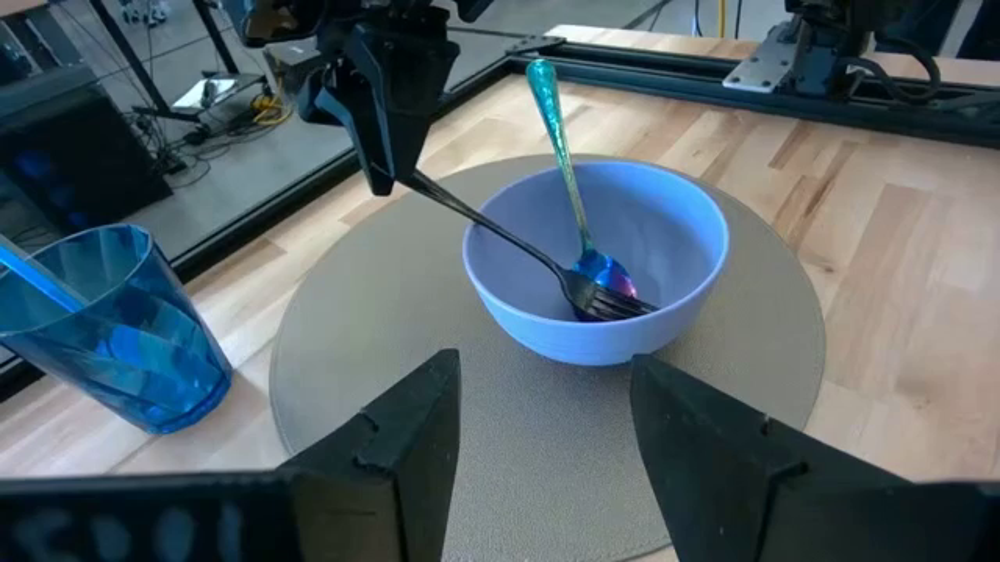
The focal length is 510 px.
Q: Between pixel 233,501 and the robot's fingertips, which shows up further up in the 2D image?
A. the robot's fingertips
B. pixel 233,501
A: A
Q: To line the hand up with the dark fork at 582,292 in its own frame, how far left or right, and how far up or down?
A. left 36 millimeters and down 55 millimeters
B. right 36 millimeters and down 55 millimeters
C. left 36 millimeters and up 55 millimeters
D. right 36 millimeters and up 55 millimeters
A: B
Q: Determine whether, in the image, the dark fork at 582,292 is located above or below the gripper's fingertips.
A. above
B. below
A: A
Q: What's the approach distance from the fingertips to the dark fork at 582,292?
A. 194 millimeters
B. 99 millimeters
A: A
